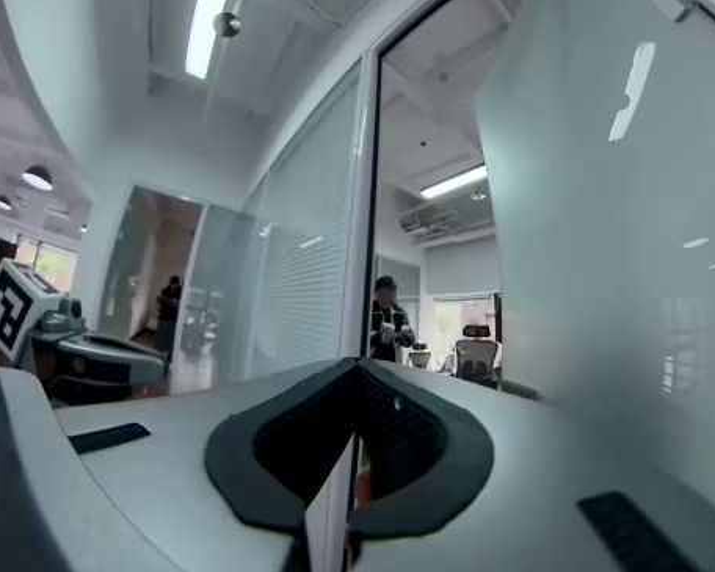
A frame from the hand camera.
distance from camera to the surface at (486, 49) - 1.21 meters
the surface at (160, 154) / the surface at (367, 260) distance - 2.73 meters
the surface at (486, 49) → the surface at (235, 126) length - 2.84 meters
distant one of the surface at (212, 118), the surface at (160, 154) - the surface at (212, 118)
more distant of the surface at (367, 260) / the surface at (235, 126) - the surface at (235, 126)
estimated depth of the surface at (356, 450) - 0.55 meters
